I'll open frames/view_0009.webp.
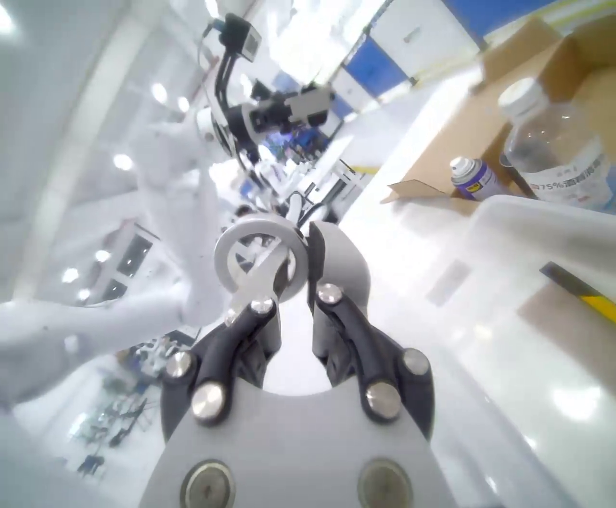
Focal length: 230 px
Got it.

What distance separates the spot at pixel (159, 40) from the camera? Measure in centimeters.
285cm

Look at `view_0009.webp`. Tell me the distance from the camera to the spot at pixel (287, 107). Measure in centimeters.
27cm

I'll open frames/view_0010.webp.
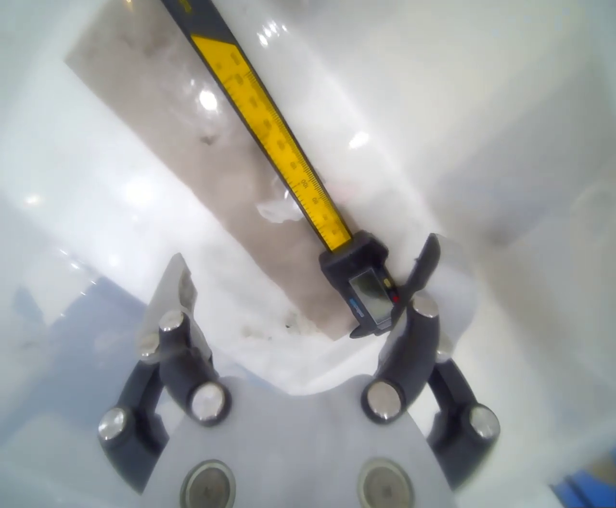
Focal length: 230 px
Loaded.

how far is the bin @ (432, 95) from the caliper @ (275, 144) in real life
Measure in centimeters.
8cm

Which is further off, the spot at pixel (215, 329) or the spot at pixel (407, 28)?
The spot at pixel (215, 329)

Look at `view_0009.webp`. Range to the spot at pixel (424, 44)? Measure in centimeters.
263cm

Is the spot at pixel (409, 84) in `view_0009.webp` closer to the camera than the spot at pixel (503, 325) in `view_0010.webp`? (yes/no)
No

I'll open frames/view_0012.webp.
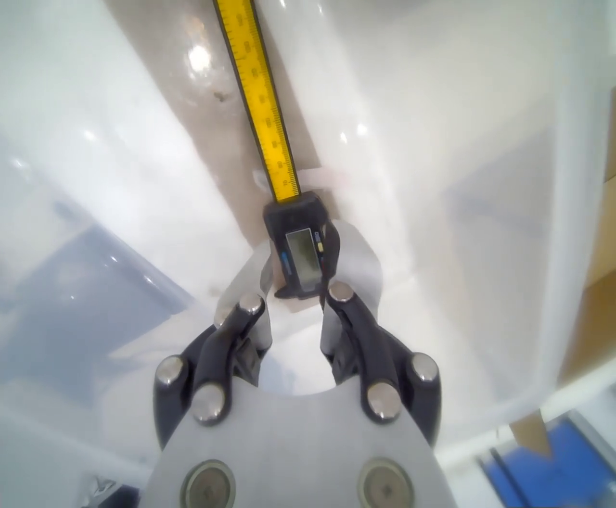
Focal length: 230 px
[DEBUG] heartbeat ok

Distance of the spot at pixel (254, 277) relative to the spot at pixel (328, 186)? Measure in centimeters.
7cm

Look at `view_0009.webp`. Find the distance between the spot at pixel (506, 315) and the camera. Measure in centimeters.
26cm

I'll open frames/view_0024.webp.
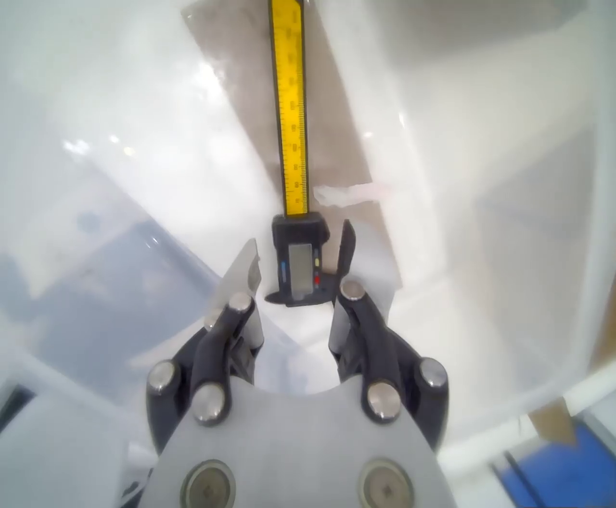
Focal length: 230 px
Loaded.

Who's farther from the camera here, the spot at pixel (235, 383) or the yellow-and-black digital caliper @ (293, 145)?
The yellow-and-black digital caliper @ (293, 145)

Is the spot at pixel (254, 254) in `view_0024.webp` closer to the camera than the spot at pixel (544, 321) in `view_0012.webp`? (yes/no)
Yes

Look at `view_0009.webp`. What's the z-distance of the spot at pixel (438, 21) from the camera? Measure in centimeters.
228cm

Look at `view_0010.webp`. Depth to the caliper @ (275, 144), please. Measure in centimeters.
10cm

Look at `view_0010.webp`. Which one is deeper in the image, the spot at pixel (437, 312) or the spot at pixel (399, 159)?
The spot at pixel (399, 159)

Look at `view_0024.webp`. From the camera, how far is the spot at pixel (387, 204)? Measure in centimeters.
16cm

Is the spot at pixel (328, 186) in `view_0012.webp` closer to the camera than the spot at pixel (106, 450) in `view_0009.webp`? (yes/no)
Yes

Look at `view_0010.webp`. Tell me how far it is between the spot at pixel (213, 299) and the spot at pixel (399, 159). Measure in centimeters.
14cm

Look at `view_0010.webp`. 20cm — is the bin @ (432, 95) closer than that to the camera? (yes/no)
Yes

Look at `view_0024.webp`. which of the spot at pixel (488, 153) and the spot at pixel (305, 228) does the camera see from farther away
The spot at pixel (488, 153)

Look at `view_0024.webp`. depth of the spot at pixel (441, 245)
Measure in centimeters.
18cm

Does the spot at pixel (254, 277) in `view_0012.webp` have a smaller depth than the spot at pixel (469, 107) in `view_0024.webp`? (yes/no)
Yes

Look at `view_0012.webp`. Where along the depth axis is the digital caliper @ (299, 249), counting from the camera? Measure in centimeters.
13cm

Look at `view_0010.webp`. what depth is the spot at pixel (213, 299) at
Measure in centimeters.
15cm

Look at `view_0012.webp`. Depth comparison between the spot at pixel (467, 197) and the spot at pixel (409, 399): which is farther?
The spot at pixel (467, 197)

